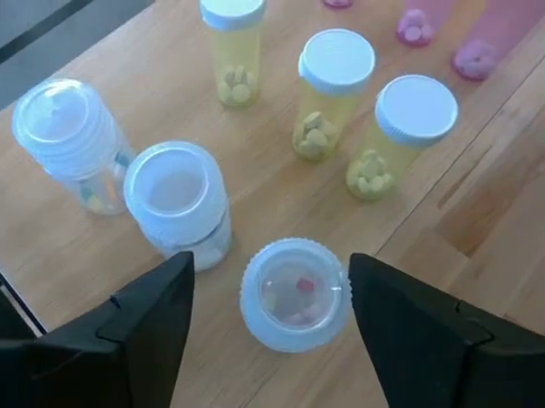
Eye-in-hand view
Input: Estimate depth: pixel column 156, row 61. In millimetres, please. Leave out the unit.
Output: 208
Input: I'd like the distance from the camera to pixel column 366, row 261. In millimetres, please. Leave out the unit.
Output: 101
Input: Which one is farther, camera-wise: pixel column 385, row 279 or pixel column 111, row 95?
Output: pixel column 111, row 95
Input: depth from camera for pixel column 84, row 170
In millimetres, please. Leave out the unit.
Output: 135
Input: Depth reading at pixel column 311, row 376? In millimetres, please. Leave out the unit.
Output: 286
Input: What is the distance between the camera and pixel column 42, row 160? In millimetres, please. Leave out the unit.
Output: 128
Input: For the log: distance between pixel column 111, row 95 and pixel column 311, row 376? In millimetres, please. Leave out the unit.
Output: 245
